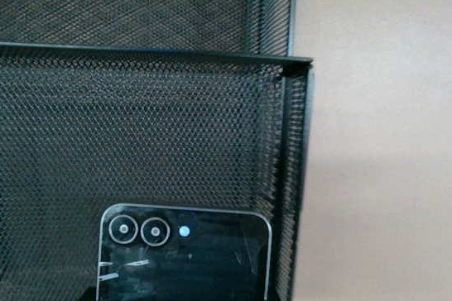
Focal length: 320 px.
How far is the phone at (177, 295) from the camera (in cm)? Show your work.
Actual span ~ 7.4 cm
Edges: (97, 291), (264, 300)
Span in the image = sqrt((264 - 97)**2 + (300 - 291)**2) = 167 px
Distance from the camera = focal length * actual span / span in the image = 320 * 7.4 / 167 = 14.2 cm
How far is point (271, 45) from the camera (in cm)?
22.4
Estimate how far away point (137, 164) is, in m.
0.309
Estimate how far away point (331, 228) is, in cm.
35.2
